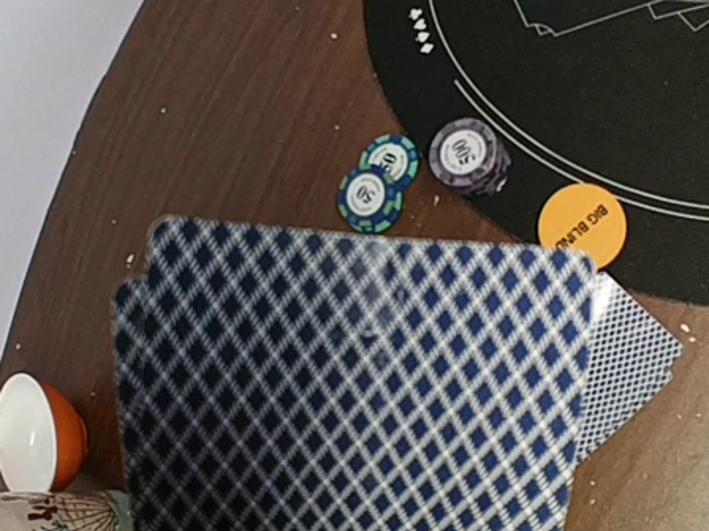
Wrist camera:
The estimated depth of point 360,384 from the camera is 6.2cm.
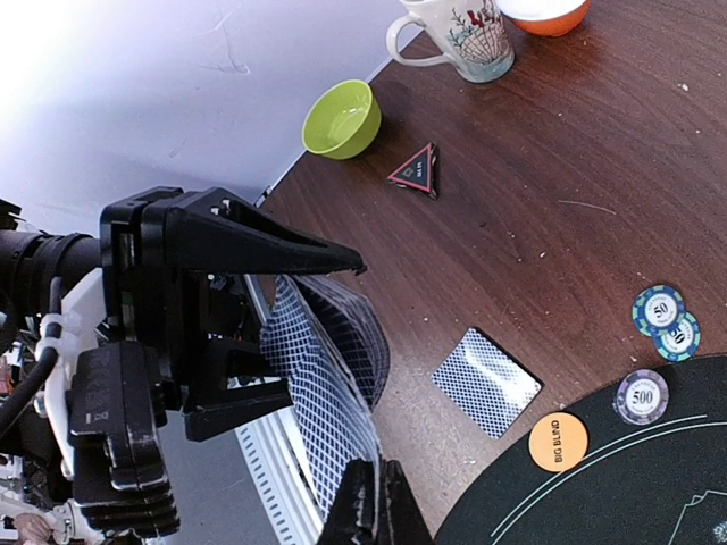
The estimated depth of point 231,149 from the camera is 57.7cm.
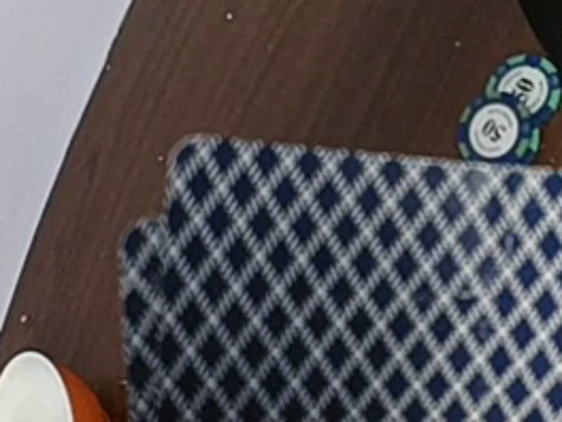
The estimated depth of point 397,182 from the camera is 6.1cm.
